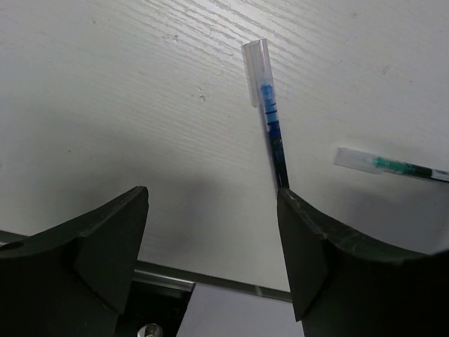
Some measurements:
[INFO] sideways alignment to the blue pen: Right: 2.8 cm
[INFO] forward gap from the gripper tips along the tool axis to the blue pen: 10.0 cm
